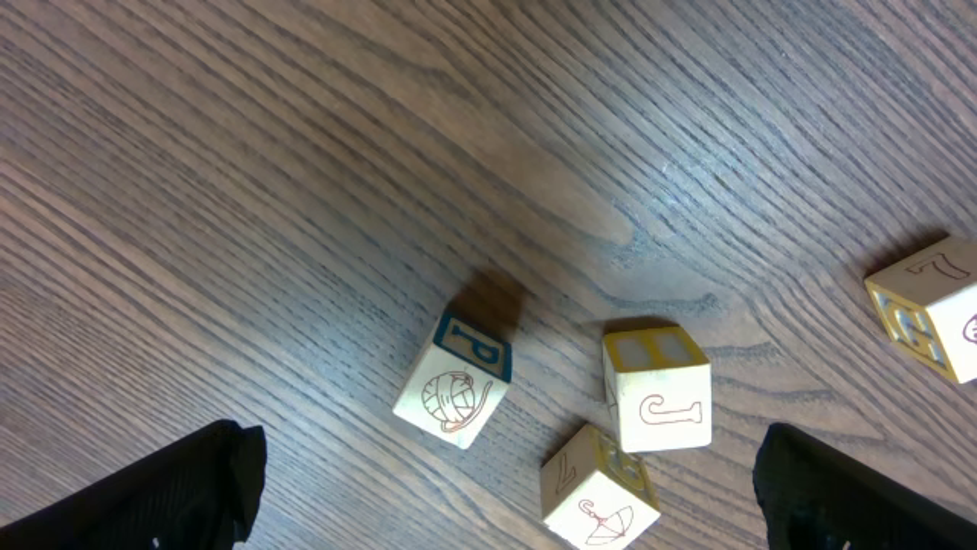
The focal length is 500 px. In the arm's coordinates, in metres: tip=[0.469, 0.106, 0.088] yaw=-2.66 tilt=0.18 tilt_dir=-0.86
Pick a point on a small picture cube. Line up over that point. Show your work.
Small picture cube: at (460, 379)
Spot straight below the gripper: (498, 297)
Offset right in the picture ≈ -0.011 m
Offset up in the picture ≈ -0.018 m
Picture right, in the arm's axes = (cos(yaw), sin(yaw)) = (cos(-2.66), sin(-2.66)) = (-0.886, -0.463)
Picture up, in the arm's axes = (-sin(yaw), cos(yaw)) = (0.463, -0.886)
Move = offset right · picture right + offset up · picture up = -0.011 · (-0.886, -0.463) + (-0.018) · (0.463, -0.886) = (0.001, 0.021) m
Goal = tip + move = (0.469, 0.106) + (0.001, 0.021) = (0.470, 0.127) m
Distance to move = √(0.001² + 0.021²) = 0.021 m
Lined up to begin with (within 0.02 m)? 0.021 ≥ 0.02, so no
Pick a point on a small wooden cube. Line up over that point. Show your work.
Small wooden cube: at (657, 364)
Spot straight below the gripper: (498, 297)
Offset right in the picture ≈ 0.052 m
Offset up in the picture ≈ -0.013 m
Picture right, in the arm's axes = (cos(yaw), sin(yaw)) = (cos(-2.66), sin(-2.66)) = (-0.886, -0.463)
Picture up, in the arm's axes = (-sin(yaw), cos(yaw)) = (0.463, -0.886)
Move = offset right · picture right + offset up · picture up = 0.052 · (-0.886, -0.463) + (-0.013) · (0.463, -0.886) = (-0.052, -0.013) m
Goal = tip + move = (0.469, 0.106) + (-0.052, -0.013) = (0.417, 0.093) m
Distance to move = √((-0.052)² + (-0.013)²) = 0.054 m
Lined up to begin with (within 0.02 m)? 0.054 ≥ 0.02, so no
